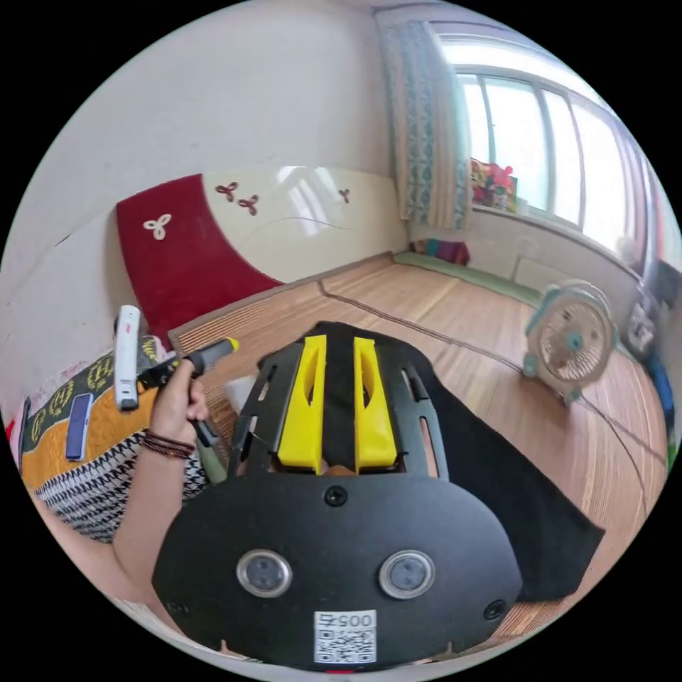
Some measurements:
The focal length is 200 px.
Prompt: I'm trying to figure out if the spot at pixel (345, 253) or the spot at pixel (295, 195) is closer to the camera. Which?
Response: spot at pixel (295, 195)

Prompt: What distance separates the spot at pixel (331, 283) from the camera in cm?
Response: 106.8

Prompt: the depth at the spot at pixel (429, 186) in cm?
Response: 110.0

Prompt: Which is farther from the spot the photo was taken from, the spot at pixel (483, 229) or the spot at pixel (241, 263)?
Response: spot at pixel (483, 229)

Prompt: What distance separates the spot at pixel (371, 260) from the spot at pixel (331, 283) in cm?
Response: 37.0

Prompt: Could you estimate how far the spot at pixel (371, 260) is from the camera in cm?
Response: 123.8

